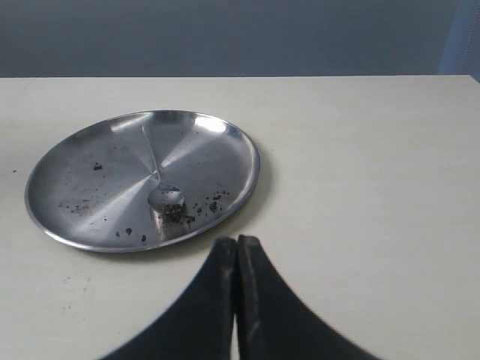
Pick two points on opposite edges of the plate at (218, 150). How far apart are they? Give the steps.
True size ≈ 24.6 cm
Opposite edges: (26, 208), (258, 154)
Size in the image = √((258 − 26)² + (208 − 154)²) = 238 px
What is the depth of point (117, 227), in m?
0.36
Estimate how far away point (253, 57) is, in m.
0.82
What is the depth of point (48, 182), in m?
0.41
